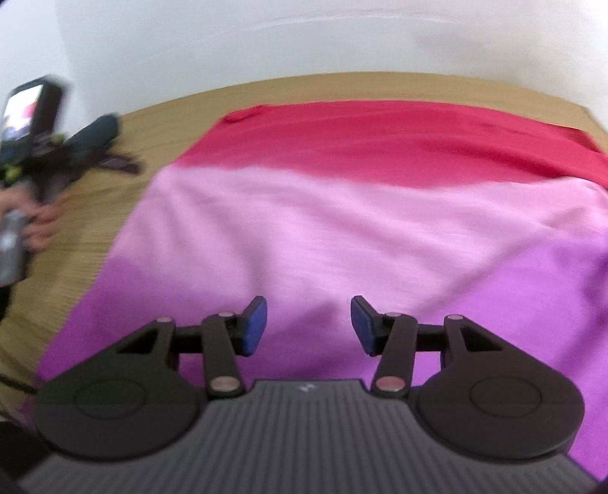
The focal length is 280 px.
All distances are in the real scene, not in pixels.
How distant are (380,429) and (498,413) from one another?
2.7 centimetres

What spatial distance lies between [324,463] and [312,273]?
0.453ft

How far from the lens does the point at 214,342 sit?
0.267 feet

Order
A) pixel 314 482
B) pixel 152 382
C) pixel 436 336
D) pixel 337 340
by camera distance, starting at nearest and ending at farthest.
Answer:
pixel 314 482, pixel 152 382, pixel 436 336, pixel 337 340

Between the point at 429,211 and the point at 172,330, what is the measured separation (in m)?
0.188

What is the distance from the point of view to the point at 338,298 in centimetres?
16.0

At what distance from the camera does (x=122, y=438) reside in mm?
38

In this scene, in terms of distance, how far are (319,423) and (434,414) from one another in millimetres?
24

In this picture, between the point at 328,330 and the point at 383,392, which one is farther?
the point at 328,330

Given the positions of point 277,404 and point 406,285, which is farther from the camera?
point 406,285

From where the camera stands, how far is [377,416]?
5.0cm

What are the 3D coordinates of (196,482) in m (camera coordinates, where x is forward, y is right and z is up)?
(0.033, -0.018, -0.035)

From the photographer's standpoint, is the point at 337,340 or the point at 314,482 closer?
the point at 314,482

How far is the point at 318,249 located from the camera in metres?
0.188

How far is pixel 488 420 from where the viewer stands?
0.140 ft

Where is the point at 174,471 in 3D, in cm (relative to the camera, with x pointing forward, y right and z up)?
(3.3, -2.2, -3.5)

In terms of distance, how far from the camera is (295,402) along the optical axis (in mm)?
55

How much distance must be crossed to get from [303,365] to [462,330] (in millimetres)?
83

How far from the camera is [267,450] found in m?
0.041

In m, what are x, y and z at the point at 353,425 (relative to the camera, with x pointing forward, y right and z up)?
(0.048, 0.008, -0.031)

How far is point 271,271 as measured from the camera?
179mm

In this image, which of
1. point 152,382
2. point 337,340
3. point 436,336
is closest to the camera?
point 152,382

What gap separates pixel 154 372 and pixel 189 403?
17 mm
